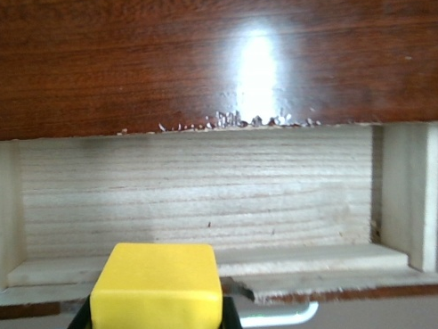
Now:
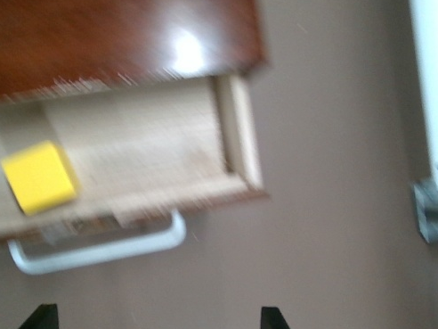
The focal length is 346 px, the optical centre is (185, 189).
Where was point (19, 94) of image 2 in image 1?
[166, 128]
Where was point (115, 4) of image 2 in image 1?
[311, 18]
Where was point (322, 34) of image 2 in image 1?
out of view
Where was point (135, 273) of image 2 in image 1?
hidden
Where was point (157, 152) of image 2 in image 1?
[293, 202]
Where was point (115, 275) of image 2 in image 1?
hidden
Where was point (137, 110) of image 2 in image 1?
[277, 147]
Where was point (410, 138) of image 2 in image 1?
out of view
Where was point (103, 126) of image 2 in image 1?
[233, 162]
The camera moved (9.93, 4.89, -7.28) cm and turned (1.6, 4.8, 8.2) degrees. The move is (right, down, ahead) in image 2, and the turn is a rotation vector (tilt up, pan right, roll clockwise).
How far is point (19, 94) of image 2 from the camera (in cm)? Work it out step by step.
Same point in image 1: (166, 128)
Lens distortion: small
Corrected for the turn = (166, 128) rotated by (-1.6, -4.8, -8.2) degrees = (129, 143)
Disparity in x = 129 - 19 = 110 px
Pixels from centre = 129 - 185 = -56 px
Depth = (focal length * move right - pixels from centre * move ahead) / disparity = (346 * 9.93 - (-56) * (-7.28)) / 110 = (3435.78 - 407.68) / 110 = 3028.1 / 110 = 27.5 cm
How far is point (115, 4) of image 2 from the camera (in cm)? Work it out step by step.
Same point in image 1: (311, 18)
Lens distortion: small
Corrected for the turn = (311, 18) rotated by (-1.6, -4.8, -8.2) degrees = (254, 20)
Disparity in x = 254 - 115 = 139 px
Pixels from centre = 254 - 185 = 69 px
Depth = (focal length * move right - pixels from centre * move ahead) / disparity = (346 * 9.93 - 69 * (-7.28)) / 139 = (3435.78 - (-502.32)) / 139 = 3938.1 / 139 = 28.3 cm
